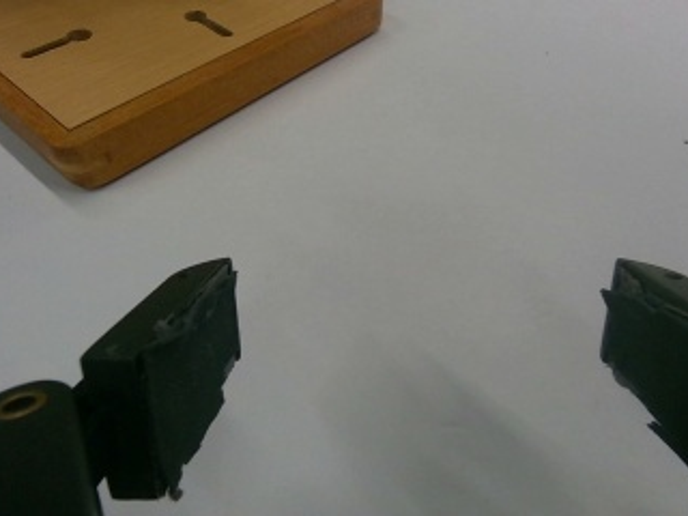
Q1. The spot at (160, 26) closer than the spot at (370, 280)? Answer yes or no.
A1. no

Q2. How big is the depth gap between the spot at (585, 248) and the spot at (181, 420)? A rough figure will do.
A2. 9 centimetres

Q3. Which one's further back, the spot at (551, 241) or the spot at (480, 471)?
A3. the spot at (551, 241)

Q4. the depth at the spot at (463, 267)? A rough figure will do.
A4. 16 centimetres

